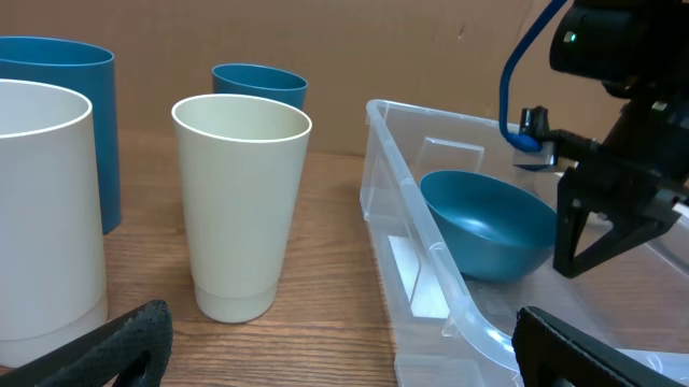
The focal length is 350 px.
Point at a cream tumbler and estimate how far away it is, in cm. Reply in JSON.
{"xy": [252, 184], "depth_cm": 21.3}
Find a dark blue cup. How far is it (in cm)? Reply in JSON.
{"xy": [496, 221], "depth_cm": 43.3}
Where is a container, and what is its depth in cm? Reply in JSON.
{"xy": [622, 302], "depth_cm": 40.6}
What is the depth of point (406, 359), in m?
0.264
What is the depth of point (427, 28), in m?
0.536
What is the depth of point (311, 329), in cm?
29.5
